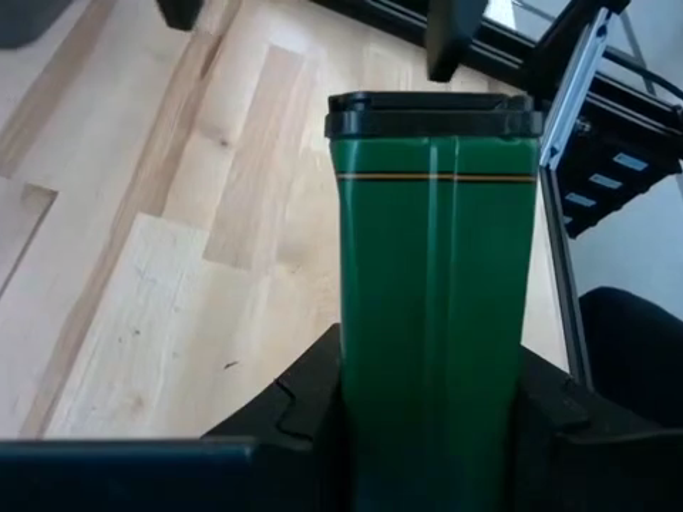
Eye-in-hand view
* **depth at the green box at (433, 256):** 63 mm.
* **range to the point at (615, 60):** 570 mm.
* **the point at (258, 187) depth estimate:** 322 mm.
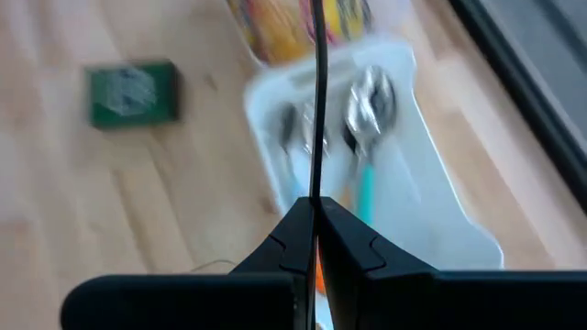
* **depth at the point at (367, 97):** 266 mm.
* **range to the white bin at (385, 183):** 286 mm.
* **the point at (507, 69) depth estimate:** 307 mm.
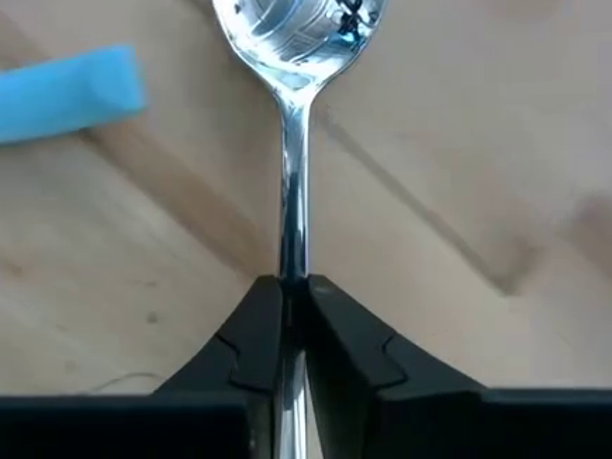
* **depth at the thin shiny metal spoon at (291, 58):** 109 mm.
* **range to the point at (258, 202):** 118 mm.
* **the point at (556, 48) depth estimate:** 135 mm.
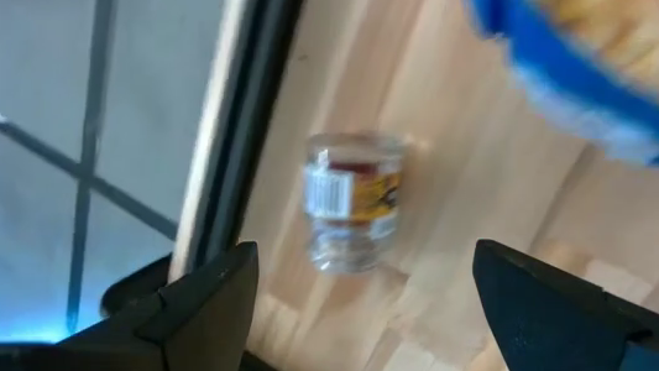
* **depth at the point at (24, 325):** 1962 mm.
* **range to the point at (261, 136):** 207 mm.
* **the point at (14, 286) depth estimate:** 1902 mm.
